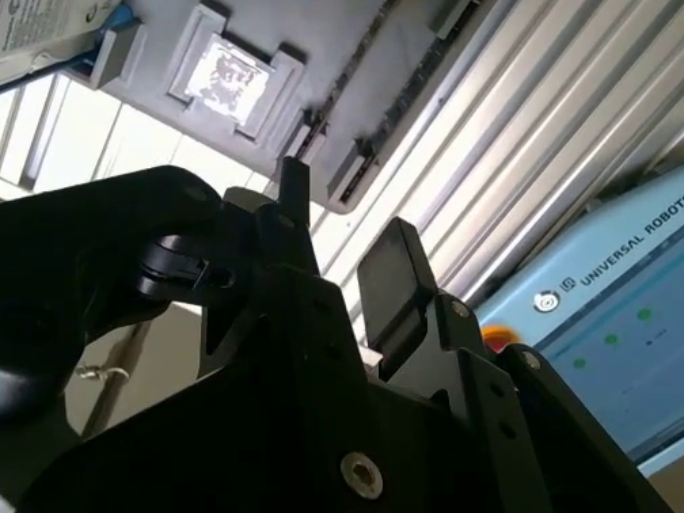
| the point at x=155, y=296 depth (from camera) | 10 cm |
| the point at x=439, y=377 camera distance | 10 cm |
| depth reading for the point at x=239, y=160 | 32 cm |
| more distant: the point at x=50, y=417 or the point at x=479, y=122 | The point at x=479, y=122 |
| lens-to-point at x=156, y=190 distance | 10 cm |
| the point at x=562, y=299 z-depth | 36 cm |
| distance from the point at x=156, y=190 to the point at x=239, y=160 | 23 cm |
